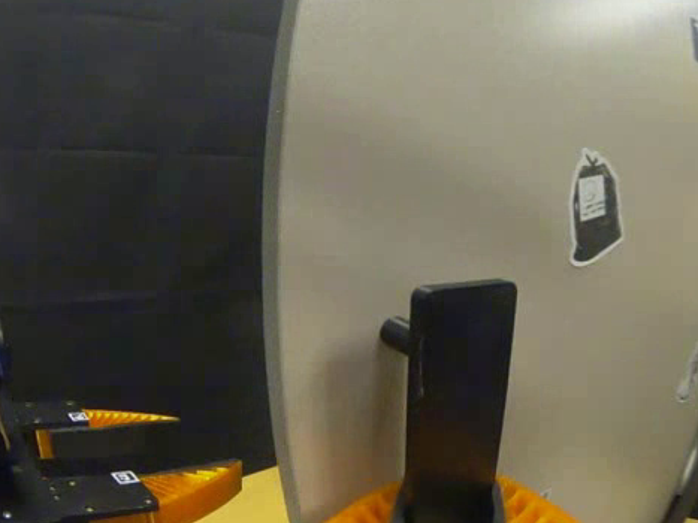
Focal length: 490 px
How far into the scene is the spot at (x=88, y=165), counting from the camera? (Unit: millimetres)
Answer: 760
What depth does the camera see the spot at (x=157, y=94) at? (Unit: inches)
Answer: 31.6
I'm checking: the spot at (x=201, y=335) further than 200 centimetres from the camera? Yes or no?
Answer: no
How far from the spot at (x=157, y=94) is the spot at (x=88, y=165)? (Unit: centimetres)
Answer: 19.2
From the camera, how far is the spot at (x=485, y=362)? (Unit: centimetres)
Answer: 12.2
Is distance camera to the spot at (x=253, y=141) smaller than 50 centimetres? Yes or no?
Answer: no
